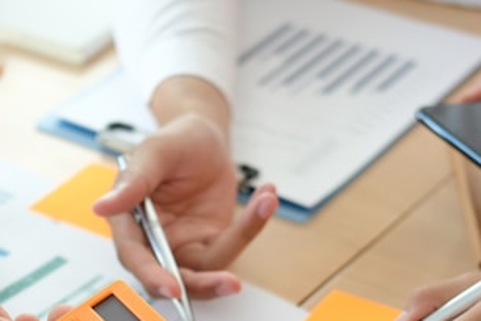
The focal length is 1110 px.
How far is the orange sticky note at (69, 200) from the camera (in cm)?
111.5
